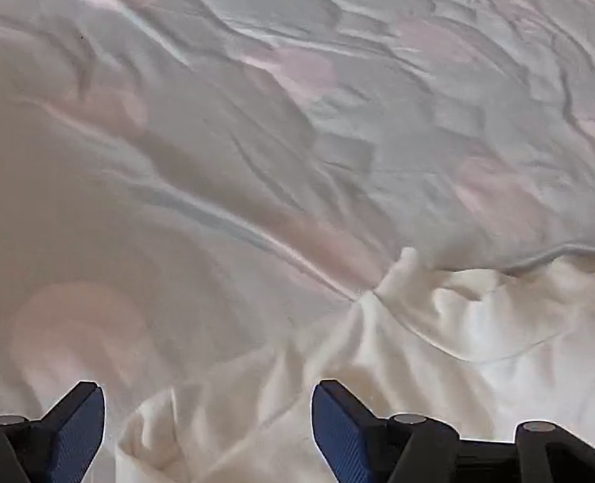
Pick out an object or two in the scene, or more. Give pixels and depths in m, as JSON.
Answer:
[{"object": "wrinkled pink-spotted bedcover", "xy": [208, 41], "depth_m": 0.455}, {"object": "crumpled white garment", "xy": [486, 327], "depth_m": 0.318}]

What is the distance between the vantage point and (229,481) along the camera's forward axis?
252mm

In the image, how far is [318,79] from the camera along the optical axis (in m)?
0.439

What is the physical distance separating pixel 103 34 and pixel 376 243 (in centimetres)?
28.4

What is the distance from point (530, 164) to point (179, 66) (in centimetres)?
27.2

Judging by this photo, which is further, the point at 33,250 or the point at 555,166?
the point at 555,166

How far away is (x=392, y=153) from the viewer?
0.398 m

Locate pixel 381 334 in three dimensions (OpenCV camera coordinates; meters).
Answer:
(0.045, 0.048, 0.308)

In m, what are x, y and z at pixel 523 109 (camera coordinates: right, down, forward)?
(0.189, -0.108, 0.458)

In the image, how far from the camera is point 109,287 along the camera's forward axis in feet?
0.997

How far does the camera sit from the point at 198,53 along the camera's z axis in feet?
1.445

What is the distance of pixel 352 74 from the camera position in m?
0.449

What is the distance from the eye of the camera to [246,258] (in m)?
0.324

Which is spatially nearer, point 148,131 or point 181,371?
point 181,371

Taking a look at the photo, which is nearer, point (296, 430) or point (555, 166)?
point (296, 430)

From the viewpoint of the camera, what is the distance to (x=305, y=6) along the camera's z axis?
1.682 ft

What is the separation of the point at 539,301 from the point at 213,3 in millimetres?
370

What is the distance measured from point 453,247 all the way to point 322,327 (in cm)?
10.4
